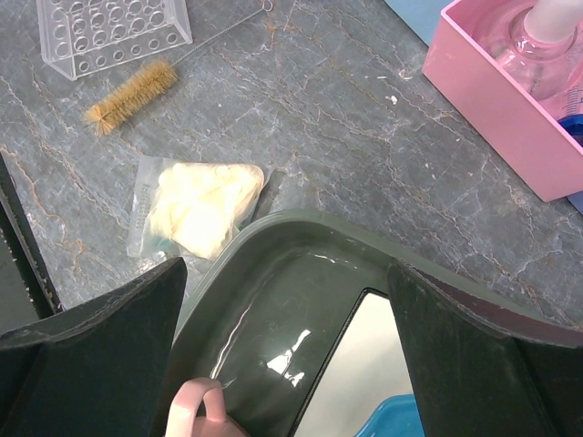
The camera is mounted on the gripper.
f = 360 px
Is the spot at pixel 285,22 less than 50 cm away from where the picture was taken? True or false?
true

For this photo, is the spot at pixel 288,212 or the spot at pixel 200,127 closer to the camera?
the spot at pixel 288,212

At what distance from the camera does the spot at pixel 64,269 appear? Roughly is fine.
33 cm

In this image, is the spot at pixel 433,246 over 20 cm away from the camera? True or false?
true

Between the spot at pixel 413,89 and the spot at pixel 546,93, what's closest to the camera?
the spot at pixel 546,93

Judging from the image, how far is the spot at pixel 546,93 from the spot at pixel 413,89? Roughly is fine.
10 cm

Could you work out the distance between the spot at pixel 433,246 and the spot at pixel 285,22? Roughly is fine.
24 cm

